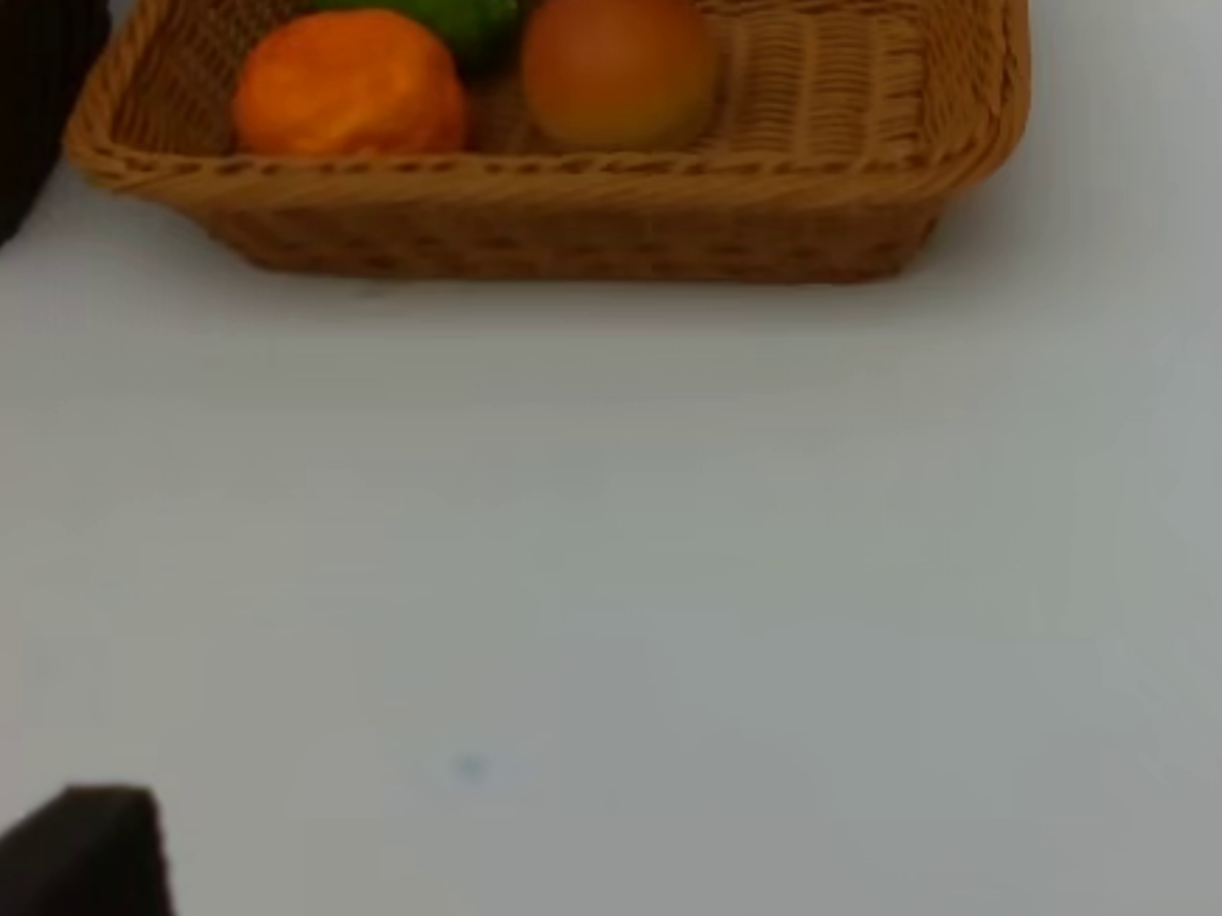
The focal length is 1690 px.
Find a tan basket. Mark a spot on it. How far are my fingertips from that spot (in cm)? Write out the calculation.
Where the fingertips would meet: at (802, 860), depth ≈ 12.0 cm
Tan basket: at (549, 231), depth ≈ 53.0 cm
Forward = object depth − fingertip depth = 53.0 − 12.0 = 41.0 cm
Right of the fingertips ≈ -6.3 cm
Down from the fingertips ≈ -9.2 cm
Straight-line distance = √(forward² + right² + down²) = √(41.0² + (-6.3)² + (-9.2)²) = 42.5 cm
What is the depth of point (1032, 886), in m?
0.401
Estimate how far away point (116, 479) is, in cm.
52.2
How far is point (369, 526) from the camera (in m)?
0.499
